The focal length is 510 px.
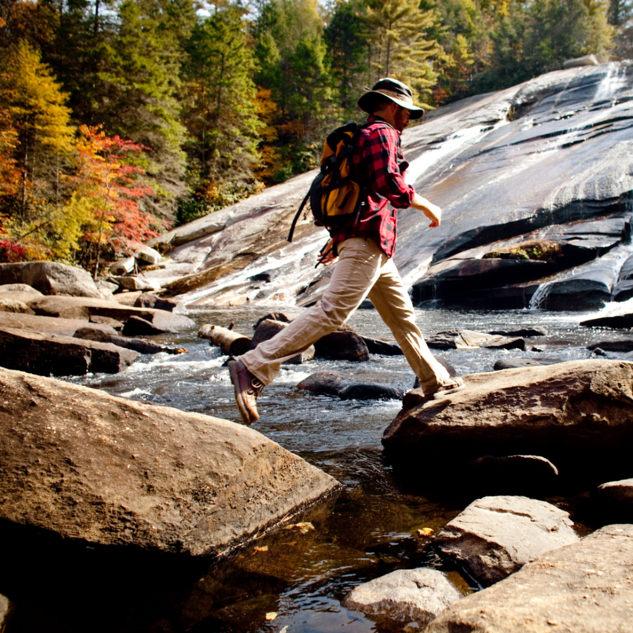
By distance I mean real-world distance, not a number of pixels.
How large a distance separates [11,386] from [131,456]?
26.0 inches

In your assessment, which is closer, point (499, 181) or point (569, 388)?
point (569, 388)

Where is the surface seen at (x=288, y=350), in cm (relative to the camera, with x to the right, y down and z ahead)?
(-17, 21, 323)

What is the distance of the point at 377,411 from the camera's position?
5035 mm

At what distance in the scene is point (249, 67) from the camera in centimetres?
3519

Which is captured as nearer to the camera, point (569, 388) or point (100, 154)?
point (569, 388)

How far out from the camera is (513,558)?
7.16ft

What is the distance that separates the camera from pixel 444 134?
1193 inches

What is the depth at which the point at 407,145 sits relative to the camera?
30797 mm

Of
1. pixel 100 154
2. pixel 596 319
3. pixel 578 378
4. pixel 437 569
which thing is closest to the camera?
pixel 437 569

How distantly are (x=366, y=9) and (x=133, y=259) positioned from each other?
111 feet

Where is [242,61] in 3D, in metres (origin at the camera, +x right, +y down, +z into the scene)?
(-4.74, -16.23, 32.78)

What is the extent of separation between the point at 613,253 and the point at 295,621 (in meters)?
14.8

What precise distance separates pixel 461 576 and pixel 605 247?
14160 millimetres

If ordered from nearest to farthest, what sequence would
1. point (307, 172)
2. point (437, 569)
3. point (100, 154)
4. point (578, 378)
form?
1. point (437, 569)
2. point (578, 378)
3. point (100, 154)
4. point (307, 172)

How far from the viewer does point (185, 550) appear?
2.26 m

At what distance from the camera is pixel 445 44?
4975 cm

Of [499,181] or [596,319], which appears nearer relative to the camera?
[596,319]

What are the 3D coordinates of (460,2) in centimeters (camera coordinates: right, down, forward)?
(1482, -3234, 5294)

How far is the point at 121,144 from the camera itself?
78.1 ft

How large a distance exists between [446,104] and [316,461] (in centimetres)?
4917

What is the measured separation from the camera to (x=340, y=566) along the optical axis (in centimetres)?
233

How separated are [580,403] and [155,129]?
27514 mm
